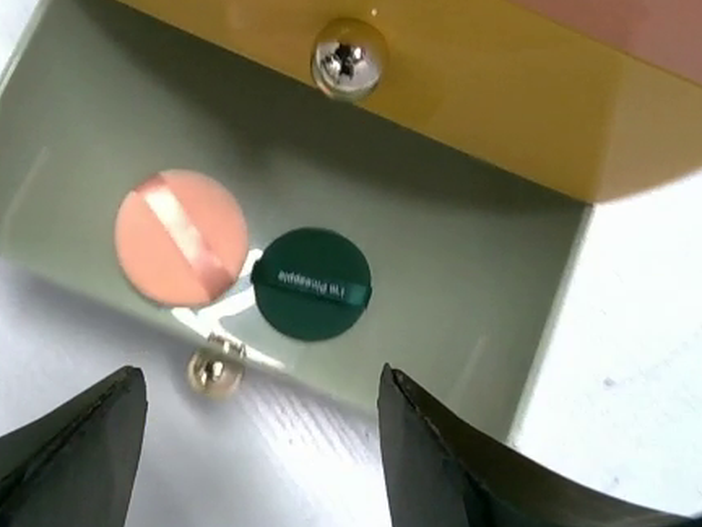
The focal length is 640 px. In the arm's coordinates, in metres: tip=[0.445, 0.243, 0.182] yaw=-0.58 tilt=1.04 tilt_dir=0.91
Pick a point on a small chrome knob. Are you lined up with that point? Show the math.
Small chrome knob: at (350, 54)
Spot straight below the gripper: (237, 391)
Offset right in the image ≈ 0.026 m
Offset up in the image ≈ 0.094 m
Image right, in the arm's axes = (cos(yaw), sin(yaw)) = (cos(-0.58), sin(-0.58)) = (0.836, -0.548)
Image up, in the arm's axes = (-sin(yaw), cos(yaw)) = (0.548, 0.836)
Move = offset right × image right + offset up × image up = 0.026 × (0.836, -0.548) + 0.094 × (0.548, 0.836) = (0.073, 0.064) m
New position = tip + move = (0.445, 0.243) + (0.073, 0.064) = (0.518, 0.307) m
Distance to move = √(0.073² + 0.064²) = 0.097 m
Lined up (within 0.02 m)? 0.097 ≥ 0.02, so no
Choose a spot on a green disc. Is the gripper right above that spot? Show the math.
Green disc: at (311, 278)
Spot straight below the gripper: (237, 391)
Offset right in the image ≈ 0.033 m
Offset up in the image ≈ 0.049 m
Image right, in the arm's axes = (cos(yaw), sin(yaw)) = (cos(-0.58), sin(-0.58)) = (0.836, -0.548)
Image up, in the arm's axes = (-sin(yaw), cos(yaw)) = (0.548, 0.836)
Move = offset right × image right + offset up × image up = 0.033 × (0.836, -0.548) + 0.049 × (0.548, 0.836) = (0.054, 0.023) m
New position = tip + move = (0.445, 0.243) + (0.054, 0.023) = (0.499, 0.266) m
Distance to move = √(0.054² + 0.023²) = 0.059 m
Lined up (within 0.02 m)? 0.059 ≥ 0.02, so no
